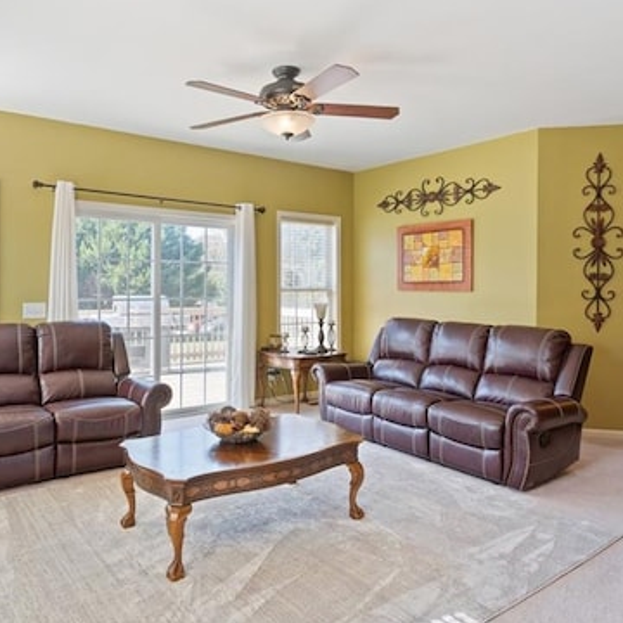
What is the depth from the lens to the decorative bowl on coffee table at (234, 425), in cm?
320.7
